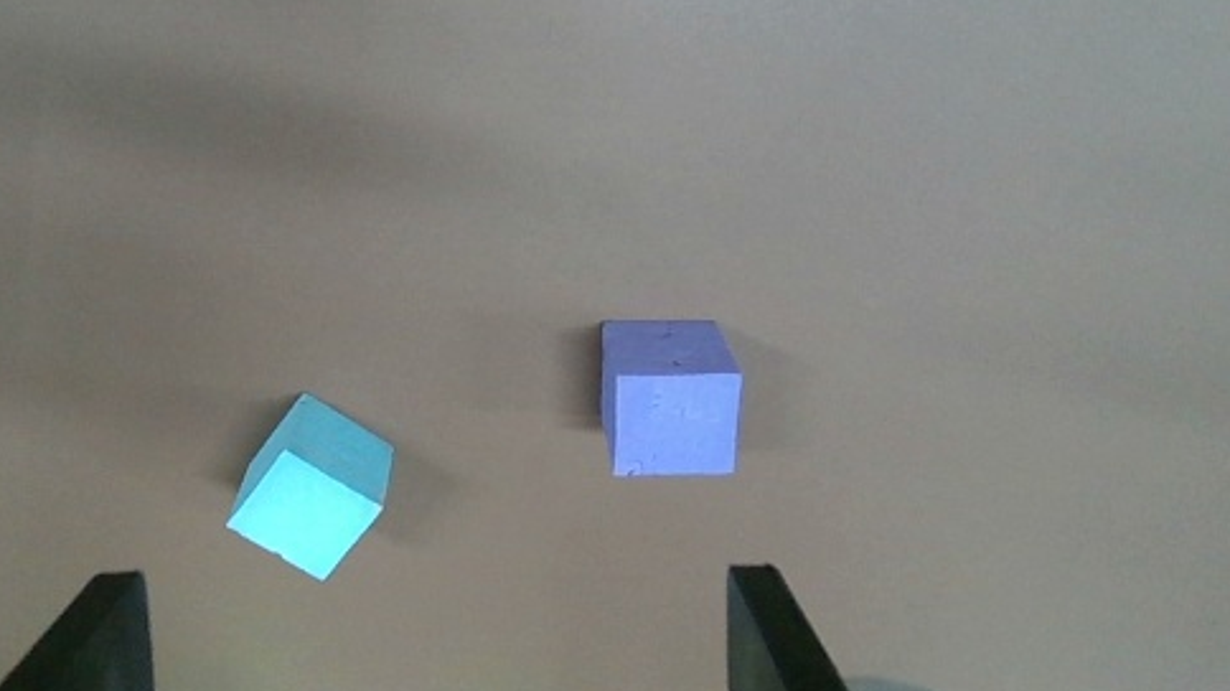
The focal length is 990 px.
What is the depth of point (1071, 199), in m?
0.511
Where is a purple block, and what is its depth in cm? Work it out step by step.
Position in the image: (672, 382)
Edge pixels: (672, 321), (672, 473)
Apparent size = 473 − 321 = 152 px
Physical size ≈ 8.0 cm
Depth = focal length × physical size / apparent size = 990 × 8.0 / 152 = 52.1 cm
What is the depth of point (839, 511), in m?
0.578
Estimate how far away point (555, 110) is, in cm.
49.4
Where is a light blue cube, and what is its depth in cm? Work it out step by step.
Position in the image: (311, 496)
Edge pixels: (275, 553), (355, 423)
Apparent size = √((355 − 275)² + (553 − 423)²) = 153 px
Physical size ≈ 7.9 cm
Depth = focal length × physical size / apparent size = 990 × 7.9 / 153 = 51.1 cm
